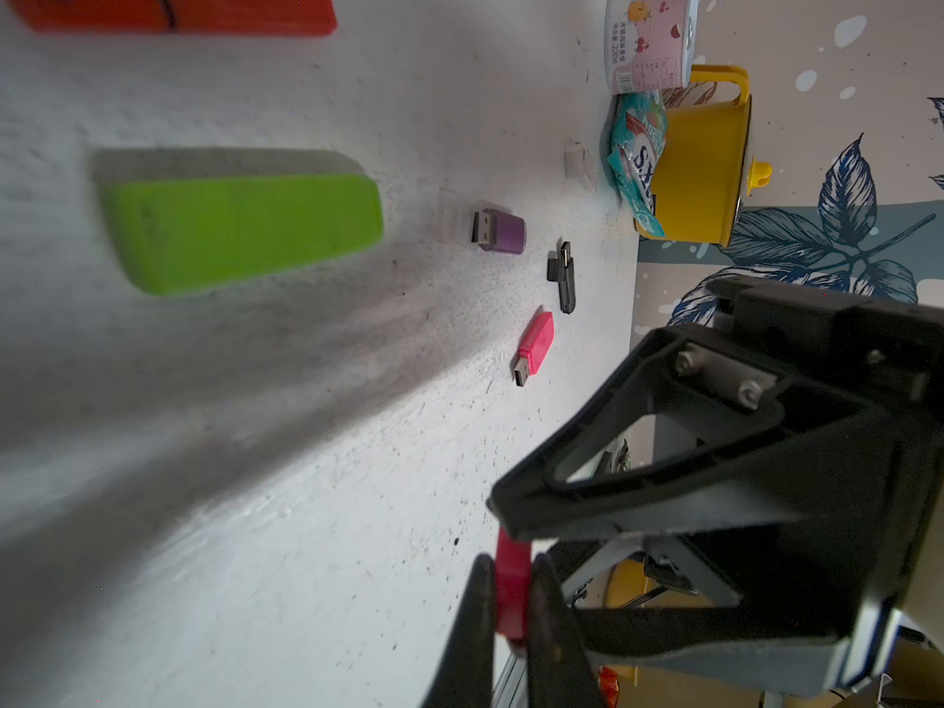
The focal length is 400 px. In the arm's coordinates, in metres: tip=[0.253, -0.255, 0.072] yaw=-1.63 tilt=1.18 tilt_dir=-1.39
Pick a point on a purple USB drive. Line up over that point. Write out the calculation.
Purple USB drive: pixel (497, 229)
Going straight down, the gripper lands at: (326, 506)
Error right in the picture ~ 0.095 m
Error up in the picture ~ 0.074 m
Picture right, in the arm's axes = (cos(yaw), sin(yaw)) = (cos(-1.63), sin(-1.63)) = (-0.059, -0.998)
Picture up, in the arm's axes = (-sin(yaw), cos(yaw)) = (0.998, -0.059)
Move = error right * picture right + error up * picture up = 0.095 * (-0.059, -0.998) + 0.074 * (0.998, -0.059) = (0.068, -0.099) m
New position = tip + move = (0.253, -0.255) + (0.068, -0.099) = (0.321, -0.354) m
Length of the move = sqrt(0.068**2 + (-0.099)**2) = 0.120 m
Lined up to begin with (within 0.02 m)? 0.120 >= 0.02, so no
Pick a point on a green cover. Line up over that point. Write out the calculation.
Green cover: pixel (196, 232)
Going straight down, the gripper lands at: (326, 506)
Error right in the picture ~ -0.028 m
Error up in the picture ~ 0.072 m
Picture right, in the arm's axes = (cos(yaw), sin(yaw)) = (cos(-1.63), sin(-1.63)) = (-0.059, -0.998)
Picture up, in the arm's axes = (-sin(yaw), cos(yaw)) = (0.998, -0.059)
Move = error right * picture right + error up * picture up = -0.028 * (-0.059, -0.998) + 0.072 * (0.998, -0.059) = (0.074, 0.024) m
New position = tip + move = (0.253, -0.255) + (0.074, 0.024) = (0.327, -0.231) m
Length of the move = sqrt(0.074**2 + 0.024**2) = 0.078 m
Lined up to begin with (within 0.02 m)? 0.078 >= 0.02, so no
